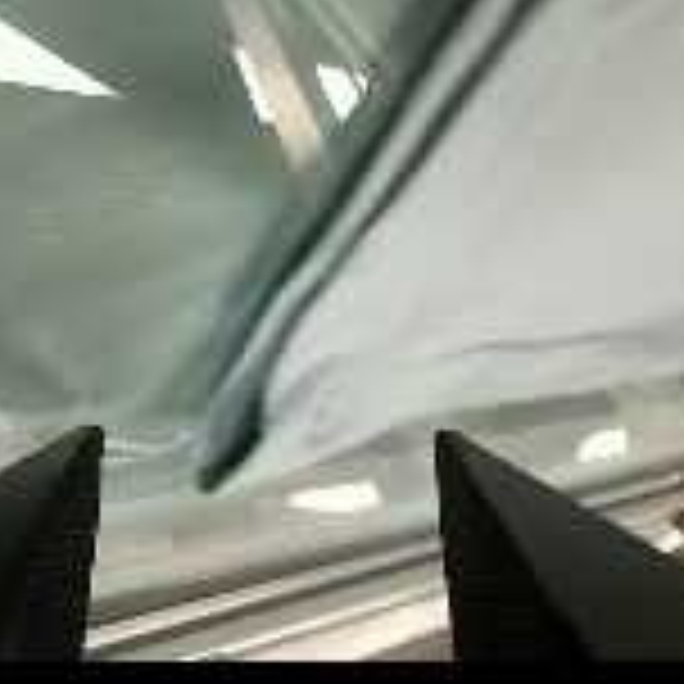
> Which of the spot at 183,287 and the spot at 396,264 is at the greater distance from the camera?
the spot at 396,264
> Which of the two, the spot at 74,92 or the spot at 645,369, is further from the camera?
the spot at 645,369
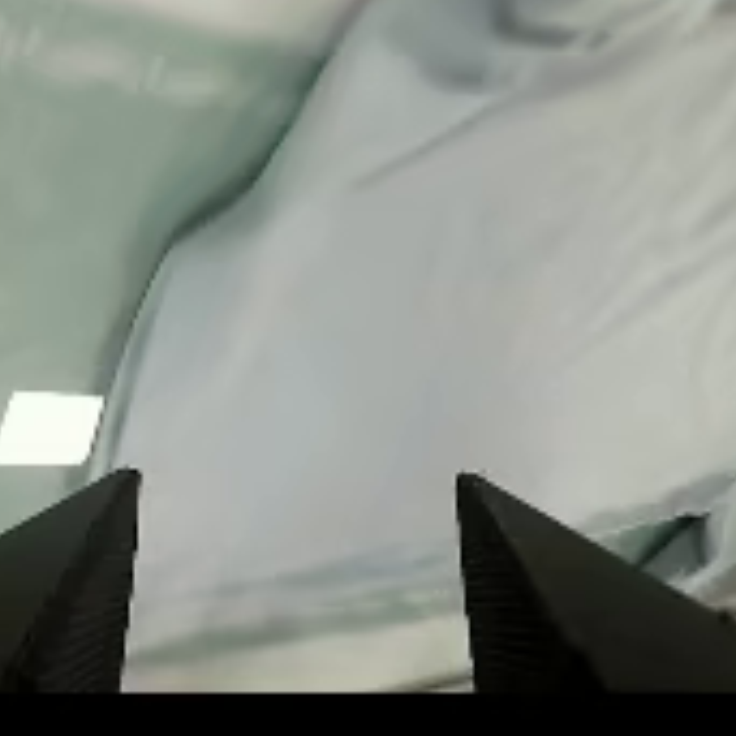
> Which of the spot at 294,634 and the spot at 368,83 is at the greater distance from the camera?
the spot at 294,634
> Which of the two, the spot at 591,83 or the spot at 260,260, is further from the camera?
the spot at 591,83
